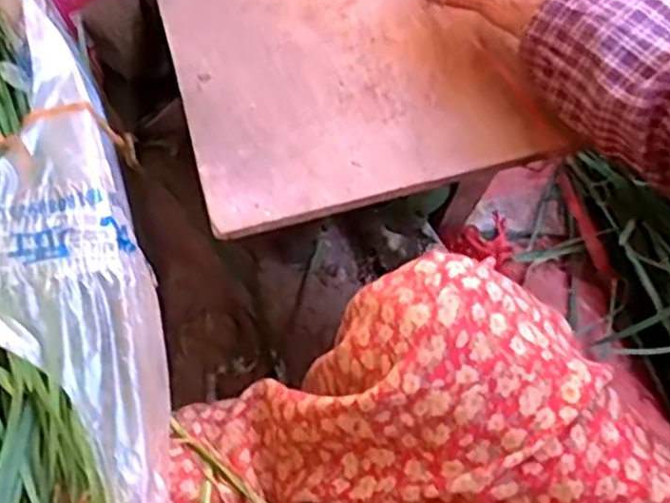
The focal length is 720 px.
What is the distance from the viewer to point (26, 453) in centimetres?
38.6

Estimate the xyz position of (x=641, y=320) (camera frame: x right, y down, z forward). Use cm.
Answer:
(32.1, 7.0, 80.3)

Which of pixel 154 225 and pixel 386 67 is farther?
pixel 154 225

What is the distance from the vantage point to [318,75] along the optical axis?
0.503 meters

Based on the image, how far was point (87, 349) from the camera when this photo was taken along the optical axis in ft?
1.194

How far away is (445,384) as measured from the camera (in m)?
0.355

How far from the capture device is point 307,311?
84.7 centimetres

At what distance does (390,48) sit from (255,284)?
1.333ft

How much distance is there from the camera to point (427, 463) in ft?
1.228

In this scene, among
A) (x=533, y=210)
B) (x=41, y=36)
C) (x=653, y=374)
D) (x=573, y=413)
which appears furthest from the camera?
(x=533, y=210)

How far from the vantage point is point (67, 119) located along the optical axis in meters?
0.387

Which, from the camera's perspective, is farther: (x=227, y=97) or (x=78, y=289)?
(x=227, y=97)

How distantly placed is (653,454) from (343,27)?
0.338 meters

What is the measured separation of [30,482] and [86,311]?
0.097m

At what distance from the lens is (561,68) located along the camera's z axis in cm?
44.0

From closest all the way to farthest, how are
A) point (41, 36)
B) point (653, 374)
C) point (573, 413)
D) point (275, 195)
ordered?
point (573, 413) → point (41, 36) → point (275, 195) → point (653, 374)

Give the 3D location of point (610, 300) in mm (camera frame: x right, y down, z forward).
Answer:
(300, 51, 829)

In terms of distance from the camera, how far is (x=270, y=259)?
868 mm

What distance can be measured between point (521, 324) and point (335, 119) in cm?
19.7

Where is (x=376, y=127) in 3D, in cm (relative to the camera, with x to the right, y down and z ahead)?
(2.7, -8.6, 49.4)

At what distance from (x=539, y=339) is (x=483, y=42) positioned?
0.235 m

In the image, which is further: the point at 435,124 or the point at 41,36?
the point at 435,124
